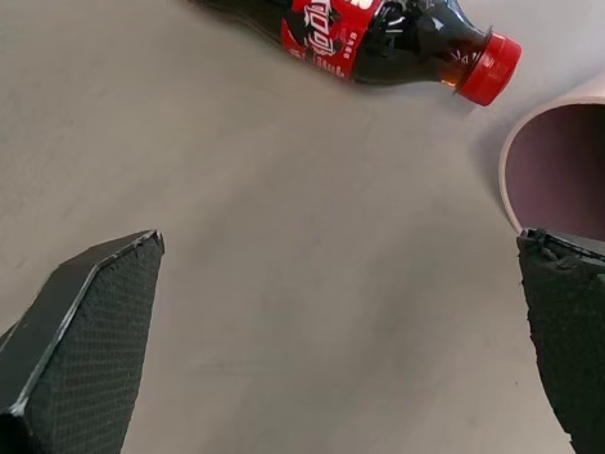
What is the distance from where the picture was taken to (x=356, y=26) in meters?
0.208

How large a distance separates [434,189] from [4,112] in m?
0.185

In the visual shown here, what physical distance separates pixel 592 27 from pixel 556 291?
0.280 m

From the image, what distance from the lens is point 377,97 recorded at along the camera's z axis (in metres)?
0.244

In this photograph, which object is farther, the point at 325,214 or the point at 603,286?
the point at 325,214

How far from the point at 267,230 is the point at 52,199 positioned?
0.274ft

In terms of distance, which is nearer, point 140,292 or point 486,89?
point 140,292

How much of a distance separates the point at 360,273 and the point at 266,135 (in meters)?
0.074

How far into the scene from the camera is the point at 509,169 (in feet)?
0.724

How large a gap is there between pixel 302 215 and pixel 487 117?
112 millimetres

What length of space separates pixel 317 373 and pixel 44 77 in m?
0.169

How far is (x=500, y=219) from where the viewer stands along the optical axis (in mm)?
220

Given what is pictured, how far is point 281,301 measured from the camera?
18.7 cm

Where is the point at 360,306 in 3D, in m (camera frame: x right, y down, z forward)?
(0.021, 0.029, 0.190)

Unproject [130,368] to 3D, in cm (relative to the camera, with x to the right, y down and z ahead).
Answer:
(-2.9, 2.4, 8.6)

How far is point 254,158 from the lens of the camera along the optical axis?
21.6cm

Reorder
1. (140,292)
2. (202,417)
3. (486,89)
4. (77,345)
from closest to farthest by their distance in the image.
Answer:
1. (77,345)
2. (140,292)
3. (202,417)
4. (486,89)

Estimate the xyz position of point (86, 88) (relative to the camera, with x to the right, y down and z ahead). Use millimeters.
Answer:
(-94, -61, 216)

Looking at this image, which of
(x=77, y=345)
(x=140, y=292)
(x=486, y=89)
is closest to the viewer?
(x=77, y=345)

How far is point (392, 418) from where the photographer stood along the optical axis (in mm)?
170

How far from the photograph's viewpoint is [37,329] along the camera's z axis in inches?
2.53

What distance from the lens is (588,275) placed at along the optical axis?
7.7cm
